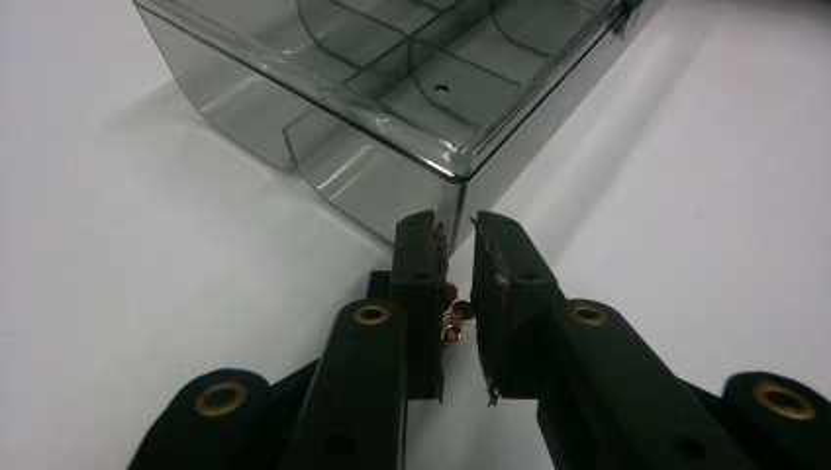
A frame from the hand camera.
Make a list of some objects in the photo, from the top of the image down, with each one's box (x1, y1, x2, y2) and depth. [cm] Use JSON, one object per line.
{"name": "clear plastic tray", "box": [135, 0, 657, 245], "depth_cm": 11.1}
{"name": "small copper metal part", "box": [441, 300, 474, 347], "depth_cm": 12.1}
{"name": "small copper metal part", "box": [194, 382, 247, 417], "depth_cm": 6.9}
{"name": "small copper metal part", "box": [753, 382, 817, 421], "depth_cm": 6.6}

